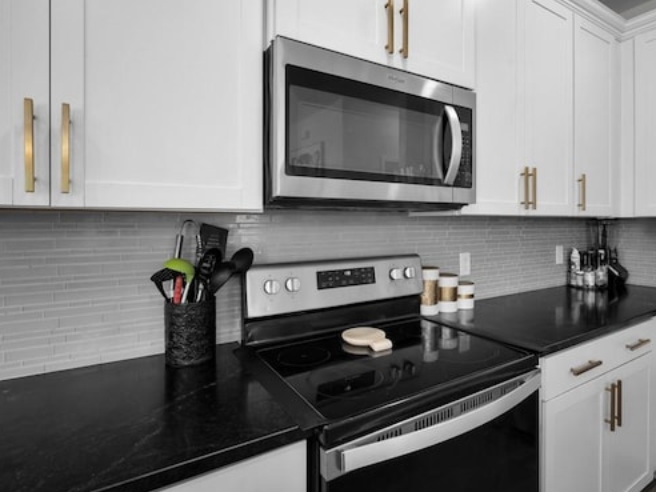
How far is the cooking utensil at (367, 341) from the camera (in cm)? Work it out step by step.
Edge pixels: (341, 333), (392, 346)
True size ≈ 17.4 cm
Apparent size = sqrt((392 - 341)^2 + (346 - 333)^2) = 53 px
Focal length ≈ 400 px
Distance from the camera = focal length * true size / apparent size = 400 * 17.4 / 53 = 131.3 cm
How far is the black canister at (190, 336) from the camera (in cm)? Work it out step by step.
Edge pixels: (190, 302), (190, 367)
True size ≈ 17.9 cm
Apparent size = 367 - 302 = 65 px
Distance from the camera = focal length * true size / apparent size = 400 * 17.9 / 65 = 110.2 cm
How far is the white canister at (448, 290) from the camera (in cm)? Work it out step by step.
Edge pixels: (448, 273), (447, 313)
True size ≈ 17.1 cm
Apparent size = sqrt((448 - 447)^2 + (313 - 273)^2) = 40 px
Distance from the camera = focal length * true size / apparent size = 400 * 17.1 / 40 = 171.0 cm
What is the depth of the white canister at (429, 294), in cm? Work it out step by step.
Edge pixels: (430, 266), (429, 315)
True size ≈ 20.7 cm
Apparent size = sqrt((430 - 429)^2 + (315 - 266)^2) = 49 px
Distance from the camera = focal length * true size / apparent size = 400 * 20.7 / 49 = 169.0 cm
